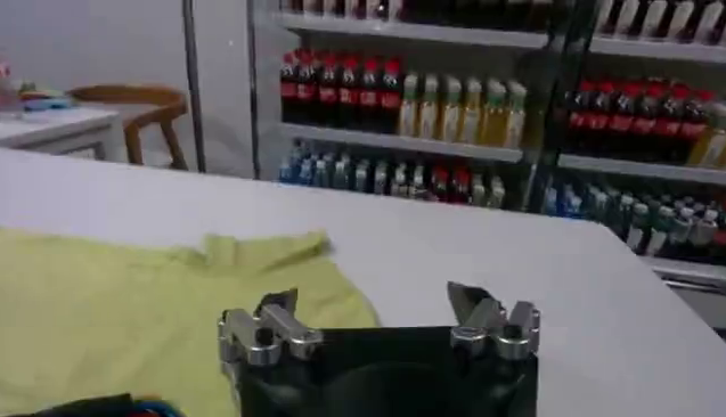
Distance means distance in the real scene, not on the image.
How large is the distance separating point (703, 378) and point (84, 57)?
8.727 ft

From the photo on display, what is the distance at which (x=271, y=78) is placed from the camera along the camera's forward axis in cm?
183.2

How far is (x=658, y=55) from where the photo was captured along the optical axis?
1.101 m

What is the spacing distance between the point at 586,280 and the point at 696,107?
3.736 ft

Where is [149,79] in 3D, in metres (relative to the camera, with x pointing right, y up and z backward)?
(-1.131, 0.685, -2.013)

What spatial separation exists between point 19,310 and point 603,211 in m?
1.501

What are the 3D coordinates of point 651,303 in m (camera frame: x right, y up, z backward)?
(0.319, -0.105, -0.407)

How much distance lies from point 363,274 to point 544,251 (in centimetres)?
25.6

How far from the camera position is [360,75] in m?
1.293

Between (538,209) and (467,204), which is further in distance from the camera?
(467,204)

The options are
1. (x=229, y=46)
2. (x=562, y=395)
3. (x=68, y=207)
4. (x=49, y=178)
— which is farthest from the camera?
(x=229, y=46)

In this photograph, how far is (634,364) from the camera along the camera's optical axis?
32.4 centimetres

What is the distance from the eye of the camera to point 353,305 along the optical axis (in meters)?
0.365

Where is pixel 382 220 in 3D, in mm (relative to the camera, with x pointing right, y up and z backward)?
(29, -18, -555)

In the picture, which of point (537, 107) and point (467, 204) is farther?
point (467, 204)

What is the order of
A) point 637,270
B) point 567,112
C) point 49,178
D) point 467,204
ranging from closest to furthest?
1. point 637,270
2. point 49,178
3. point 567,112
4. point 467,204

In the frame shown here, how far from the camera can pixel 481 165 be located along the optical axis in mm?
1475

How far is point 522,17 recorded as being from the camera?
1171 millimetres

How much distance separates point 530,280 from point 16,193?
0.727m

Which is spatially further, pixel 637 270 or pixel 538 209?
pixel 538 209

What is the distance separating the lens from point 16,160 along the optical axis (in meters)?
0.681

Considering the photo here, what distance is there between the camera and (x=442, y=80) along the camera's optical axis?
4.287ft

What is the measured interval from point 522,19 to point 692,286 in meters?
1.051
